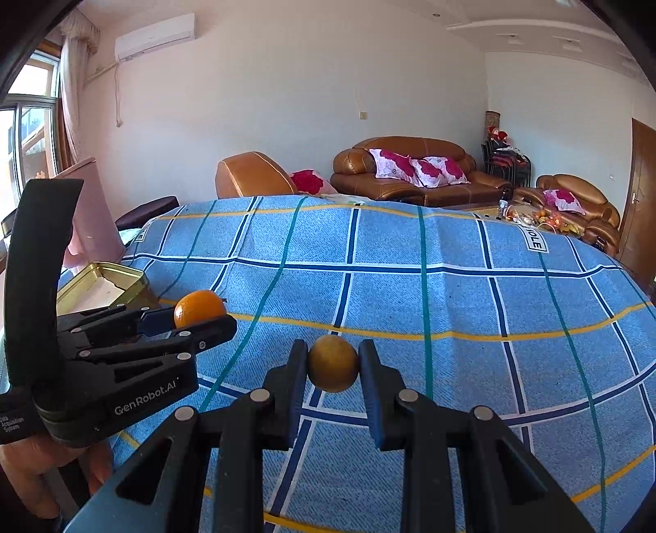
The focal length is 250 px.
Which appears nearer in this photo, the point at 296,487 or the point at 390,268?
the point at 296,487

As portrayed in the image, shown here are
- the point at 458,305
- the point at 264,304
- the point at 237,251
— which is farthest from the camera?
the point at 237,251

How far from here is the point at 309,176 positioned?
6.179 ft

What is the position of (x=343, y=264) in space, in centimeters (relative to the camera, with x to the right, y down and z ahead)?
(1.4, -1.9, 26.9)

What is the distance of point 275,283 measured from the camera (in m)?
0.266

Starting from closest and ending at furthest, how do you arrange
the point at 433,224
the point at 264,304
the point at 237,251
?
the point at 264,304 < the point at 433,224 < the point at 237,251

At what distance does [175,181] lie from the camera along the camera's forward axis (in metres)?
1.937

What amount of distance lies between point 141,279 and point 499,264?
0.388m

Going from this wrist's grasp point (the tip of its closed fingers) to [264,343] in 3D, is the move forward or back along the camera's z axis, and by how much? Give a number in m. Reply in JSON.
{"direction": "forward", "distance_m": 0.077}

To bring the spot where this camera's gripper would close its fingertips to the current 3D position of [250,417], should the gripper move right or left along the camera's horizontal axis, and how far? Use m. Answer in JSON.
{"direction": "left", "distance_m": 0.025}

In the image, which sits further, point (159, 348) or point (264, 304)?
point (264, 304)

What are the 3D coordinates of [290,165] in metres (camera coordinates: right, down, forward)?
(-0.417, -1.196, 2.347)

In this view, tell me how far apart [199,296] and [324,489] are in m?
0.149

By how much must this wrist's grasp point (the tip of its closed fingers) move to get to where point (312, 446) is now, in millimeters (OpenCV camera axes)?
(-12, 65, 2)

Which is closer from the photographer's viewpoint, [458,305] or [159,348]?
[159,348]

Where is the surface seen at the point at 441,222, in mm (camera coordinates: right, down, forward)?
(128, -69, 266)

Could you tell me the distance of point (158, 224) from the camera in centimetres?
36.2

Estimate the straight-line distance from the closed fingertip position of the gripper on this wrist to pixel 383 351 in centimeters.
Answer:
7.7

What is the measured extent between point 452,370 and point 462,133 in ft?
13.067

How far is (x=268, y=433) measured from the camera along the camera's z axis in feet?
0.204

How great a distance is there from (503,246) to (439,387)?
0.187 m

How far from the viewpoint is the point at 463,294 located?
22.3cm

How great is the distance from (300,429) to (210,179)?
250.6 cm

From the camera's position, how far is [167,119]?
1.586 m

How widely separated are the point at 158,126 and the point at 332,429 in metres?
2.634

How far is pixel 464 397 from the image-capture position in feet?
0.475

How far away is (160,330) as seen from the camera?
0.152 meters
